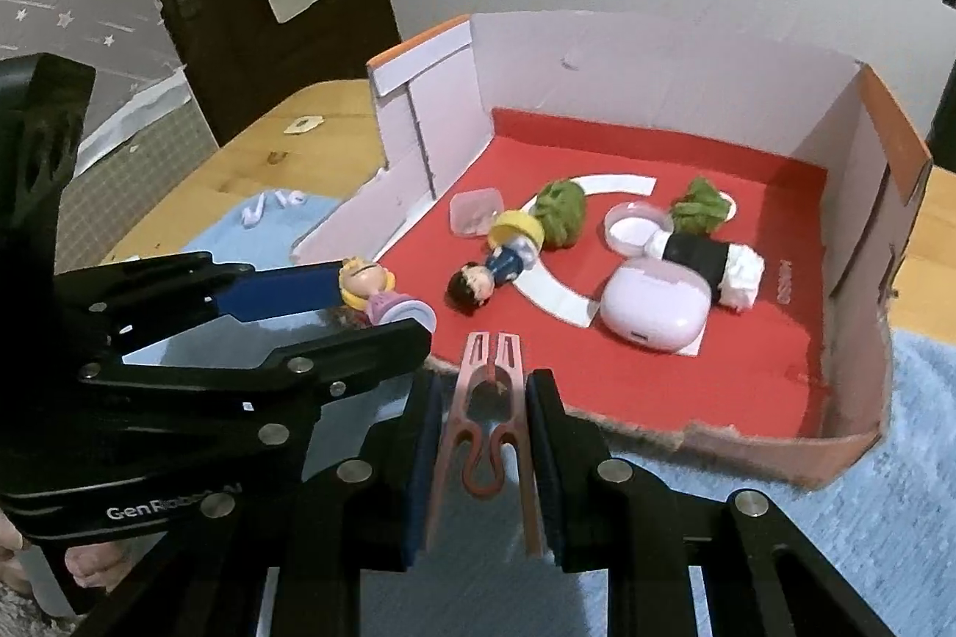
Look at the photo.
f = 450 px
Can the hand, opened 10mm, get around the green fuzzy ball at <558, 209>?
No.
